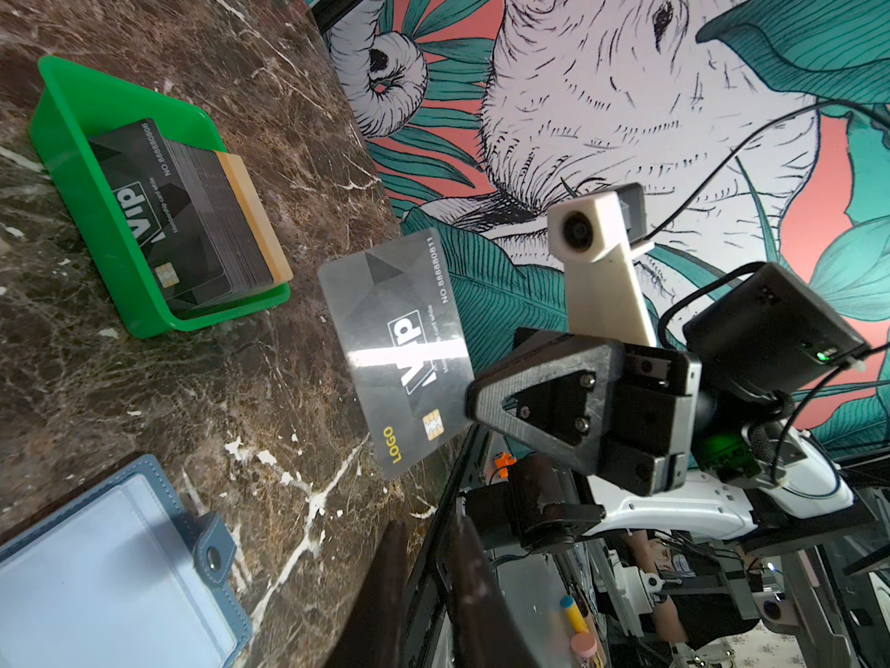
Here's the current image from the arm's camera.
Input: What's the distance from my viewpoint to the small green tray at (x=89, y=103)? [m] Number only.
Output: 0.194
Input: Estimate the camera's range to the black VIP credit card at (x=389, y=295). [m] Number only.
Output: 0.147
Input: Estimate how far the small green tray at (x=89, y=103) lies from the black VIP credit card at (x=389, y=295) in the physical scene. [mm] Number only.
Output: 192
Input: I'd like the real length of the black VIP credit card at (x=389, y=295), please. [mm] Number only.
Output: 84
